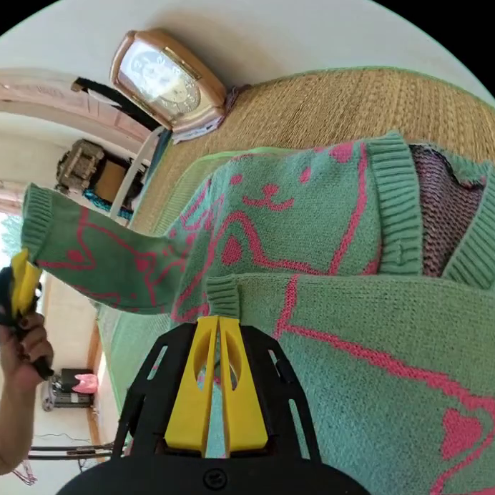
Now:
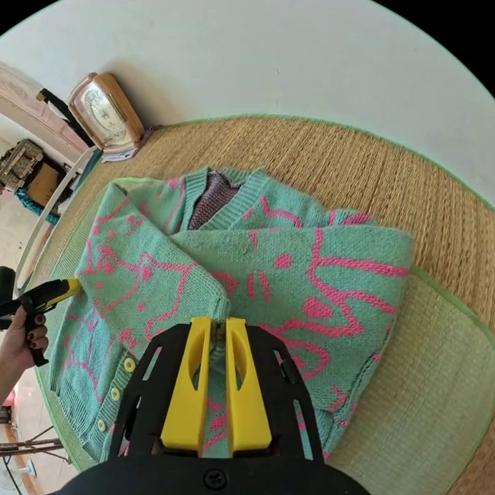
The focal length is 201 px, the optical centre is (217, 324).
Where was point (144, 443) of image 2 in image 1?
on the gripper
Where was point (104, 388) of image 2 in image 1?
hidden
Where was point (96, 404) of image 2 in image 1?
out of view
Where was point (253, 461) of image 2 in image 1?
on the gripper
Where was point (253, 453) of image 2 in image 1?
on the gripper
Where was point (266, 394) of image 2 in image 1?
on the gripper
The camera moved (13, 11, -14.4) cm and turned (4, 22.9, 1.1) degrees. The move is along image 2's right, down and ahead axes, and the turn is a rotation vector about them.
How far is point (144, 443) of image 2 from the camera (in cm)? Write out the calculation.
In image 1: it moves with the camera, so can't triangulate
Estimated depth ≈ 5.7 cm
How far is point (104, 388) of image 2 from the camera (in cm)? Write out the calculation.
In image 1: hidden, so can't triangulate
Estimated depth ≈ 30.9 cm
